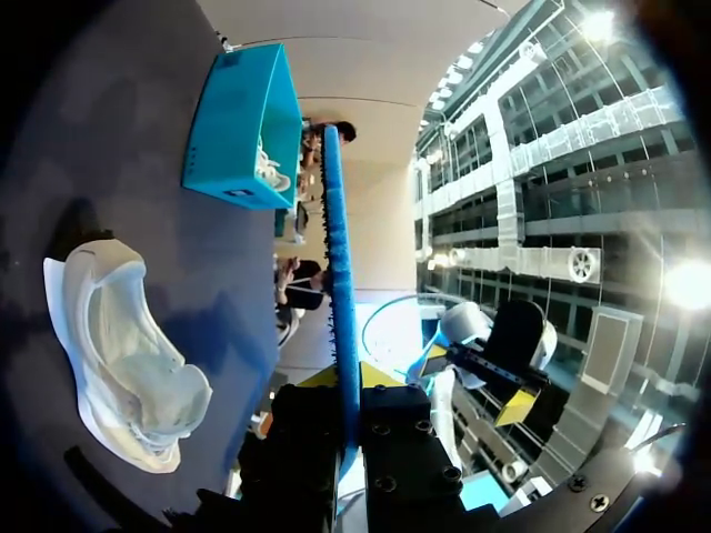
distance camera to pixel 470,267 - 5.35 meters.
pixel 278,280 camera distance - 1.43 meters.
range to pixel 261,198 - 0.47 meters.
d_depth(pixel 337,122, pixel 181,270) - 1.76 meters.
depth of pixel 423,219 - 6.81 meters.
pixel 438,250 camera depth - 6.75 meters.
